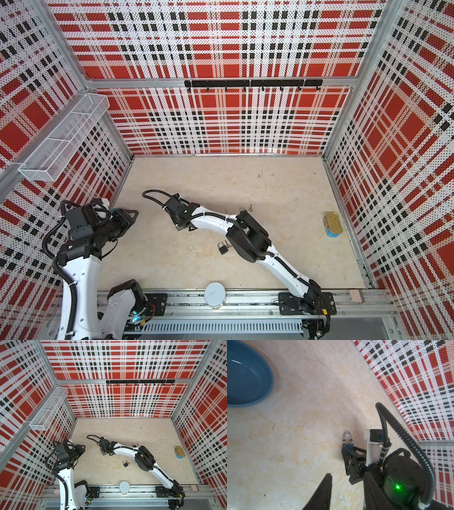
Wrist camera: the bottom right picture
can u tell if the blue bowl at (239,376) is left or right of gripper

Left.

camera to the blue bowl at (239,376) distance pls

7.4 inches.

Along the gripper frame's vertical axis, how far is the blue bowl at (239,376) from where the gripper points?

Up: 3.2 inches.

